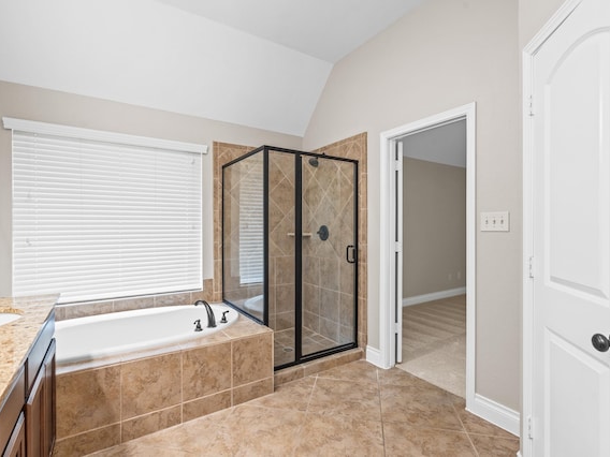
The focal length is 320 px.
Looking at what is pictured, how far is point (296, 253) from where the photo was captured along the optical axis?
2733 millimetres

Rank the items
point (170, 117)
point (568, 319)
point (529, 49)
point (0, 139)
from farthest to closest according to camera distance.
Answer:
point (170, 117), point (0, 139), point (529, 49), point (568, 319)

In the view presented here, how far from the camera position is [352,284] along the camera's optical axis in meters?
3.02

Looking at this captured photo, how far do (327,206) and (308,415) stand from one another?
1.68 m

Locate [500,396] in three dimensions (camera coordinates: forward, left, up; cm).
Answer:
(195, -120, -103)

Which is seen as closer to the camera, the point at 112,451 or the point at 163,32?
the point at 112,451

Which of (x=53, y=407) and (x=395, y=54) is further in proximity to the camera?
(x=395, y=54)

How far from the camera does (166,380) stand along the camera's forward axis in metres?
1.91

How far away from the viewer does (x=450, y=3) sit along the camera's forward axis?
222 centimetres

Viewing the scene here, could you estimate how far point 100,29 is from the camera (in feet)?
7.71

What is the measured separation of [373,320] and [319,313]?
488mm

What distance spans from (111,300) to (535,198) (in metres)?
3.12

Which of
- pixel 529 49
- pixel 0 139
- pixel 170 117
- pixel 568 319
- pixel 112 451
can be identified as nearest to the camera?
pixel 568 319

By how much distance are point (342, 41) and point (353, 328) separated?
8.77 ft

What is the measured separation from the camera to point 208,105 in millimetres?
3132

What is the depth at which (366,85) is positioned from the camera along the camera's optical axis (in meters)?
2.92

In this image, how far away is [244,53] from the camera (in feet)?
9.42

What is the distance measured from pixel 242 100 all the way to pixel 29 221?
212 centimetres

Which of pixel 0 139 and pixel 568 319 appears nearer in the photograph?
pixel 568 319

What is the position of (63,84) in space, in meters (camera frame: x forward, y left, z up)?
(2.51, 1.94, 1.16)

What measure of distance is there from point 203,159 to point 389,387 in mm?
2669

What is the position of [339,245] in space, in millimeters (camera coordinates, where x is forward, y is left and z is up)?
(2989, -327, -158)

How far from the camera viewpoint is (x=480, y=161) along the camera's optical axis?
6.76ft
